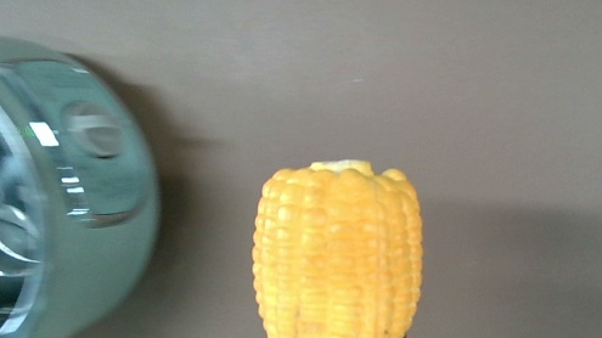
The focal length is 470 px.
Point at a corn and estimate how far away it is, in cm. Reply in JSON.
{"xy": [338, 224], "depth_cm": 12.4}
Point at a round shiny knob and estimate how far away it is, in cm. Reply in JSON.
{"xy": [95, 129], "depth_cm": 31.4}
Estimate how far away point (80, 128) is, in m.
0.30
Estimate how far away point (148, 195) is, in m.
0.35
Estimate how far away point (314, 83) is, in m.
0.38
